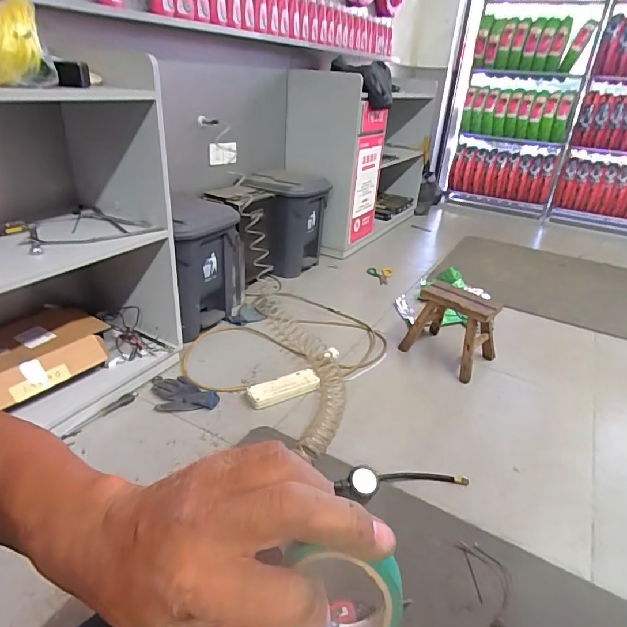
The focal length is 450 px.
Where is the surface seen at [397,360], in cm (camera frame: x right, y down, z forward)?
(32.9, 18.4, 174.6)

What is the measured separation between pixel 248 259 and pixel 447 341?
3.163 ft

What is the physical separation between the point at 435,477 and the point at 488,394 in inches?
20.28

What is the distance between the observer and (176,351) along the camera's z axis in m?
1.532

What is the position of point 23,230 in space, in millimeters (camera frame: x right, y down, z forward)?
(-804, -230, 1236)

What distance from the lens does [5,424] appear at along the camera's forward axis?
0.340 m

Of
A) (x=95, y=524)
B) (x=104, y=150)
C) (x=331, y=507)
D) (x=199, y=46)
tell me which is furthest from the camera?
(x=199, y=46)

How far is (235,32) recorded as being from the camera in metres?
1.841

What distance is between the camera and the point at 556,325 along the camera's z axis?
2.140 meters

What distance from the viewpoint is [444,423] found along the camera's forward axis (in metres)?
1.416

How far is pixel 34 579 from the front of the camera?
880 millimetres

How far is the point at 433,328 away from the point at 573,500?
917 millimetres

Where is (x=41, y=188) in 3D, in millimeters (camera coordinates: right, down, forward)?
(-911, -418, 1494)

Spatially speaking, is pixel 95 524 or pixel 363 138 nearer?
pixel 95 524

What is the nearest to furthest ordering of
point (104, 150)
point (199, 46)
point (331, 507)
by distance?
point (331, 507), point (104, 150), point (199, 46)

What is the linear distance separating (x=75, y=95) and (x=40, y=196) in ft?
1.986

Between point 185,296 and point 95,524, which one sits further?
point 185,296

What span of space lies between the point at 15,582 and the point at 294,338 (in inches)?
43.86

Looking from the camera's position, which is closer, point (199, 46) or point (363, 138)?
point (199, 46)

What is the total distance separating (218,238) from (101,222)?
1.331 feet

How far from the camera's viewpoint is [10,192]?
1.499 m

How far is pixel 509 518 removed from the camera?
107.0cm

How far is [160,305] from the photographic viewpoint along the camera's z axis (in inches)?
60.24
